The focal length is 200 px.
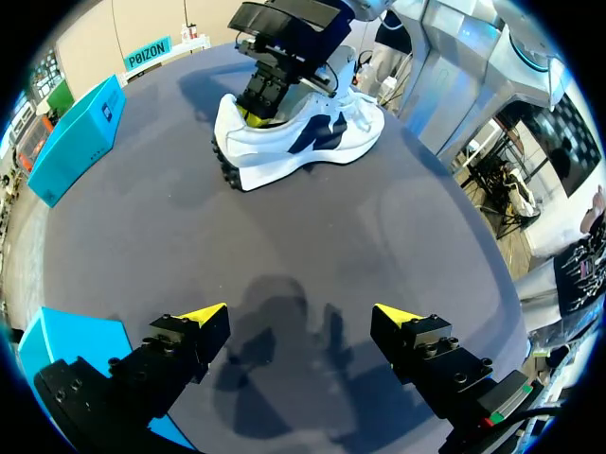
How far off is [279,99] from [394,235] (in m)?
0.225

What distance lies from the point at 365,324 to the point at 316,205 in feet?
0.538

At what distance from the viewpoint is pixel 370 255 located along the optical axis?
243 millimetres

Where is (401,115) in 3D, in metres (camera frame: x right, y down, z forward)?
(0.425, -0.494, 0.672)

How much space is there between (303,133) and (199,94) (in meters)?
0.383

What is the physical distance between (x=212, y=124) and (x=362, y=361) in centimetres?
45.2

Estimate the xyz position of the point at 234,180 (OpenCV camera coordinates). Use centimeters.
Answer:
(-8.9, -6.9, 25.1)

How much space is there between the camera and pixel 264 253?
23.2cm

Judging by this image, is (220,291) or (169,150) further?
(169,150)

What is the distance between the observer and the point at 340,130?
252 millimetres

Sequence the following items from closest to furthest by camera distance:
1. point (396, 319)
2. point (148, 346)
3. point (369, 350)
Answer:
point (148, 346), point (396, 319), point (369, 350)

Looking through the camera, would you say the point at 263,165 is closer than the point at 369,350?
No

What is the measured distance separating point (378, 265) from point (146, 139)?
0.496 meters

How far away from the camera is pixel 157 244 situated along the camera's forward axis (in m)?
0.221

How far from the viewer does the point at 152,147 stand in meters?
0.290

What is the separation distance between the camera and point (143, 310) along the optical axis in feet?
0.602

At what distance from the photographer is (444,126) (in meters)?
0.514

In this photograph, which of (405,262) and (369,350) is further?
(405,262)

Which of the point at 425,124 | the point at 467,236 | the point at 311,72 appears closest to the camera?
the point at 311,72

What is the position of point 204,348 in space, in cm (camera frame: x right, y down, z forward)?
(-4.5, 5.4, 7.3)

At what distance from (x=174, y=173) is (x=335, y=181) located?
10.08 inches

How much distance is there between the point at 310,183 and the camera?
0.911 ft

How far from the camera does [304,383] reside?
17.6 centimetres
